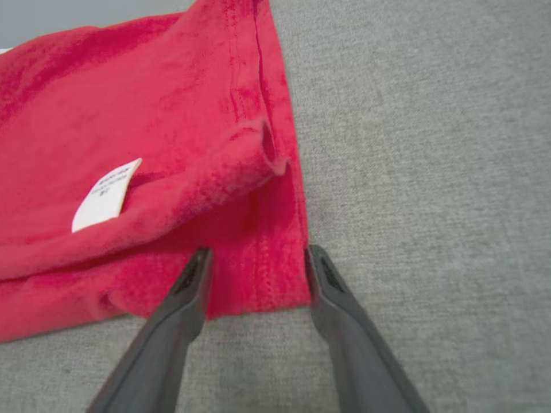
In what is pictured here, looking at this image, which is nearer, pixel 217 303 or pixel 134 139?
pixel 217 303

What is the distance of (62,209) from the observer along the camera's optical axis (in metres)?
0.134

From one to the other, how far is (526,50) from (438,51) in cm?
3.5

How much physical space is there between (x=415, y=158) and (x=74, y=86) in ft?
0.715

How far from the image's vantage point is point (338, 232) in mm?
102

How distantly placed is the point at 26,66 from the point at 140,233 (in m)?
0.196

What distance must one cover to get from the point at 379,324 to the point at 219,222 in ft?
0.217

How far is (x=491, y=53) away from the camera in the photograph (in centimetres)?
13.1

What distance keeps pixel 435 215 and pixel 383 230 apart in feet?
0.058

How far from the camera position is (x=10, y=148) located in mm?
174

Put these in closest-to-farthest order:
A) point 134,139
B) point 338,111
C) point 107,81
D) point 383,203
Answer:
point 383,203, point 338,111, point 134,139, point 107,81

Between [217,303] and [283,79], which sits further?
[283,79]

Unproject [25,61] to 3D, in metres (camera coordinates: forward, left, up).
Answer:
(0.191, 0.177, 0.103)

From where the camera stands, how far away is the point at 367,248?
3.84 inches

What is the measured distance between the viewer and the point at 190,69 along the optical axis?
0.170 meters

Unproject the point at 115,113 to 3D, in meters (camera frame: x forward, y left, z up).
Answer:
(0.167, 0.096, 0.056)

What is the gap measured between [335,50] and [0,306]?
20.3 centimetres

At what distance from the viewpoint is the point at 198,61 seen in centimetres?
17.1

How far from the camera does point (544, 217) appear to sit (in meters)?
0.092

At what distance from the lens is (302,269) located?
0.320 ft

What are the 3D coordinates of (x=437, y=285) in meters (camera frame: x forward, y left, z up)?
(0.088, -0.050, -0.024)

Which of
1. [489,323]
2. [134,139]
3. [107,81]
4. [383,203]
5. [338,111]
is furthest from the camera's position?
[107,81]

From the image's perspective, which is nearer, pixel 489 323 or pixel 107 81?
pixel 489 323
